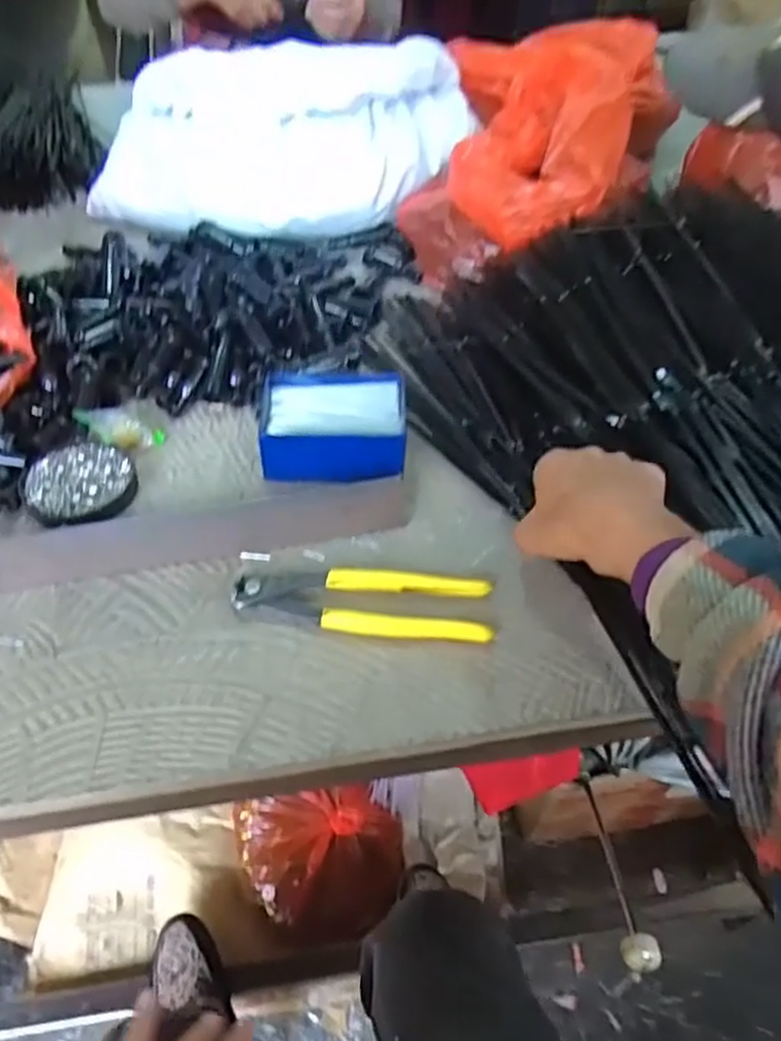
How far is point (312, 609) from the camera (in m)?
0.455
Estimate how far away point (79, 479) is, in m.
0.538
